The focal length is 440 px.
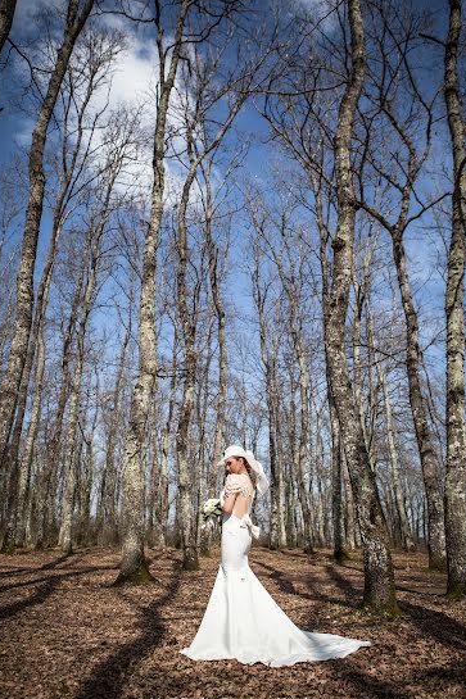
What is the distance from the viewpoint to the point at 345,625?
5.58m

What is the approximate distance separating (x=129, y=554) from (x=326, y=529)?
37344 millimetres

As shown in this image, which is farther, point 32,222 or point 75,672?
point 32,222

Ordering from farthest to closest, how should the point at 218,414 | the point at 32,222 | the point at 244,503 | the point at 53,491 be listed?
the point at 53,491 → the point at 218,414 → the point at 32,222 → the point at 244,503

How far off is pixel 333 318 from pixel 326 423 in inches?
1097

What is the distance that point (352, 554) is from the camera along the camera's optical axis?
16.9 meters

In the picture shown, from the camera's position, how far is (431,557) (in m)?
11.6

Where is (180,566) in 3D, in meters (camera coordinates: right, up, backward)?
(-1.50, -6.15, -12.53)

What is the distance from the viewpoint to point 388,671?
13.4ft

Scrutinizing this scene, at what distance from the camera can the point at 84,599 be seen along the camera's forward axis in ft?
23.3

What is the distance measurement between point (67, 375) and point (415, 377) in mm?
12940

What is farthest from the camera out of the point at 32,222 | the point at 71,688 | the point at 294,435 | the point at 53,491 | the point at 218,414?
the point at 53,491

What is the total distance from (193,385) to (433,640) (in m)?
8.34

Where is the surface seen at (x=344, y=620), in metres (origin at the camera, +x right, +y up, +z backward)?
(1.45, -3.52, -5.79)

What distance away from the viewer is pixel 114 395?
2722cm

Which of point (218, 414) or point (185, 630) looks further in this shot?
point (218, 414)

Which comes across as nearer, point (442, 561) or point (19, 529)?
point (442, 561)

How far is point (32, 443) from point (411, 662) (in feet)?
44.8

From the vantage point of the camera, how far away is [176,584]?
912 cm

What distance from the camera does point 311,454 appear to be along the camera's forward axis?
32.9 metres

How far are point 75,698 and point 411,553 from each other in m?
18.2

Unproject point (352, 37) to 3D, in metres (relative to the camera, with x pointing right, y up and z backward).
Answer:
(2.07, 5.41, -7.51)

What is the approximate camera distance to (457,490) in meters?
7.19
